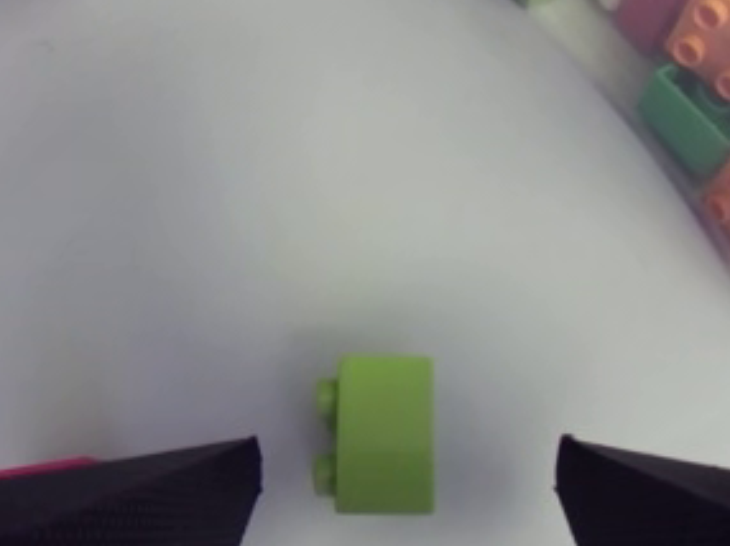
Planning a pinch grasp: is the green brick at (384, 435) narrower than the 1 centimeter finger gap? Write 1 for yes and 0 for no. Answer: 0
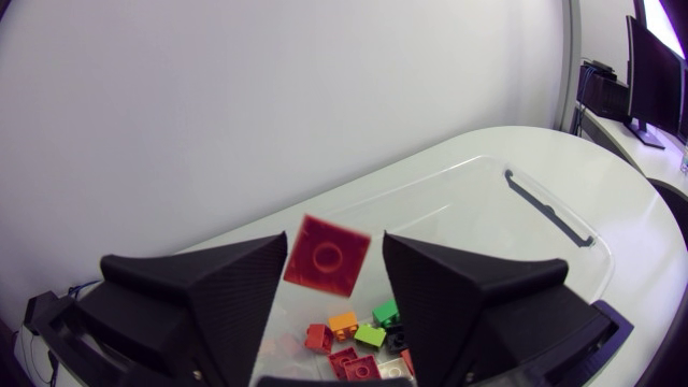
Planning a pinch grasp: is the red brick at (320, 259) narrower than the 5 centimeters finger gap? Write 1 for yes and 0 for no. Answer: 1
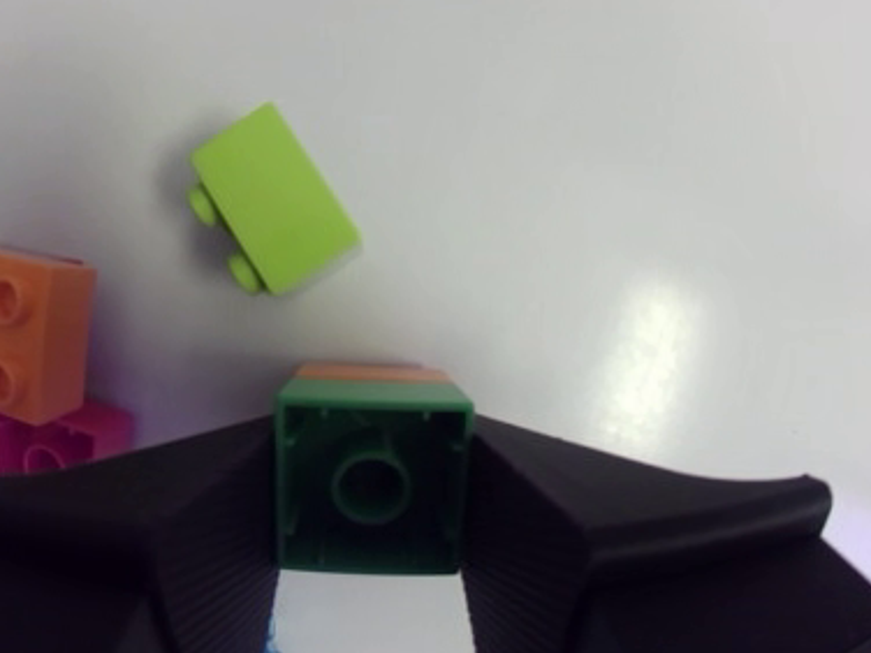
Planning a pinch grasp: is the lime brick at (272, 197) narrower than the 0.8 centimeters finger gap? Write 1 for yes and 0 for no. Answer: 0
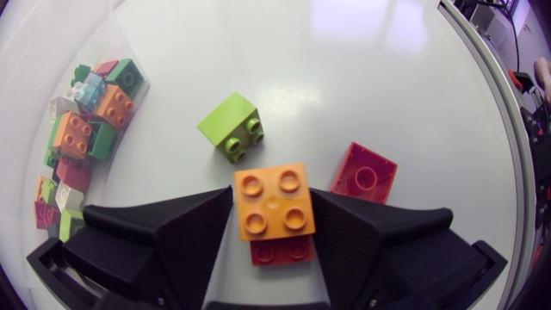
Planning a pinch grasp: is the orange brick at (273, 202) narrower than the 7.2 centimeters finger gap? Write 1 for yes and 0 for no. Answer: 1
